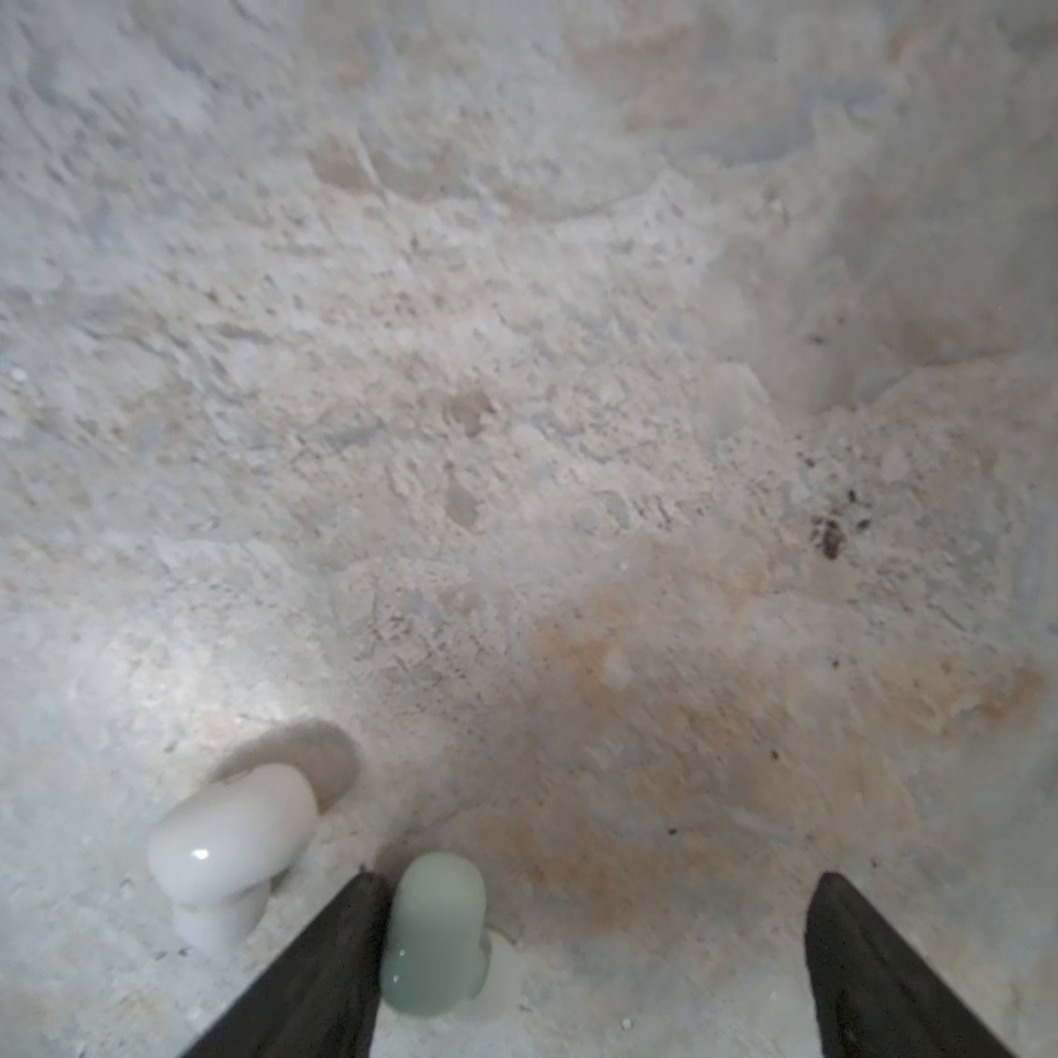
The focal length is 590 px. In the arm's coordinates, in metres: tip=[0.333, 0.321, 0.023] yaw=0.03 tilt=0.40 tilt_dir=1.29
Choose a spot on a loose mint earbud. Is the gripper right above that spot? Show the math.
Loose mint earbud: at (435, 934)
Spot straight below the gripper: (589, 876)
Offset right in the picture ≈ -0.025 m
Offset up in the picture ≈ 0.000 m
Picture right, in the arm's axes = (cos(yaw), sin(yaw)) = (cos(0.03), sin(0.03)) = (1.000, 0.030)
Picture up, in the arm's axes = (-sin(yaw), cos(yaw)) = (-0.030, 1.000)
Move = offset right · picture right + offset up · picture up = -0.025 · (1.000, 0.030) + 0.000 · (-0.030, 1.000) = (-0.025, -0.001) m
Goal = tip + move = (0.333, 0.321) + (-0.025, -0.001) = (0.308, 0.320) m
Distance to move = √((-0.025)² + (-0.001)²) = 0.025 m
Lined up (within 0.02 m)? 0.025 ≥ 0.02, so no
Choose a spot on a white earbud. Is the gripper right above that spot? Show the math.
White earbud: at (229, 848)
Spot straight below the gripper: (589, 876)
Offset right in the picture ≈ -0.052 m
Offset up in the picture ≈ 0.015 m
Picture right, in the arm's axes = (cos(yaw), sin(yaw)) = (cos(0.03), sin(0.03)) = (1.000, 0.030)
Picture up, in the arm's axes = (-sin(yaw), cos(yaw)) = (-0.030, 1.000)
Move = offset right · picture right + offset up · picture up = -0.052 · (1.000, 0.030) + 0.015 · (-0.030, 1.000) = (-0.052, 0.013) m
Goal = tip + move = (0.333, 0.321) + (-0.052, 0.013) = (0.281, 0.334) m
Distance to move = √((-0.052)² + 0.013²) = 0.054 m
Lined up (within 0.02 m)? 0.054 ≥ 0.02, so no
